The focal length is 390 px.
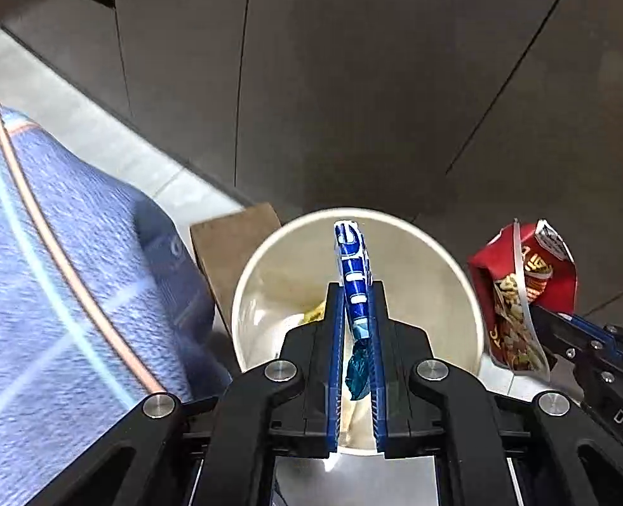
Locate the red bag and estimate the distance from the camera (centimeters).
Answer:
[530, 291], 17.6 centimeters

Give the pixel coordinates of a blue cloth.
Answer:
(15, 284)

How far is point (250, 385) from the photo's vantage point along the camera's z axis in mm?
81

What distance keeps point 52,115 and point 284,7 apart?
33.84 inches

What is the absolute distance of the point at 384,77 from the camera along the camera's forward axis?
414 mm

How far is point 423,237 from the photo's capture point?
0.319 meters

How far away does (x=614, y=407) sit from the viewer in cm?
10.8

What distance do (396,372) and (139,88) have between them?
2.776 ft

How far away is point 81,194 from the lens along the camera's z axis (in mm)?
187

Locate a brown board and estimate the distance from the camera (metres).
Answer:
[232, 246], 0.561 metres

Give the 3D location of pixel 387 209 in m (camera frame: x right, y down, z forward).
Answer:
(0.117, -0.066, 0.592)

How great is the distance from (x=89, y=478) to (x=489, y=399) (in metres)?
0.079

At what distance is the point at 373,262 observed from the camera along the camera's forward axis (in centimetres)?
37.6

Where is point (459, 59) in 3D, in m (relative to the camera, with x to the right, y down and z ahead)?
(0.150, -0.197, 0.345)

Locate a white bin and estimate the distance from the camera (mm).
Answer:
(455,277), 312 mm

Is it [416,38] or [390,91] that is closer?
[416,38]

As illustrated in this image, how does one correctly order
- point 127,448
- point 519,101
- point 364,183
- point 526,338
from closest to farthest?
1. point 127,448
2. point 526,338
3. point 519,101
4. point 364,183

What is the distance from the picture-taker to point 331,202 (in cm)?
65.4

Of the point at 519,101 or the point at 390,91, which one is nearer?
the point at 519,101

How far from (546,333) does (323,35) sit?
40.2cm

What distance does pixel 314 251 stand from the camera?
0.361 meters
